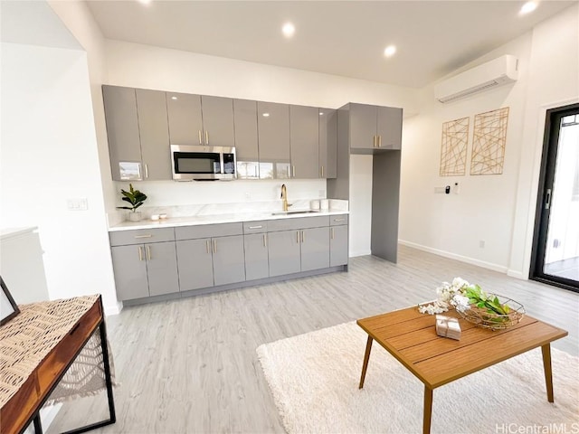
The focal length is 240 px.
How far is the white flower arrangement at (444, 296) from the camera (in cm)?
157.5
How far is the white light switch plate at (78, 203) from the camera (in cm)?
235.5
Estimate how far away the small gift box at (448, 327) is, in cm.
131.9
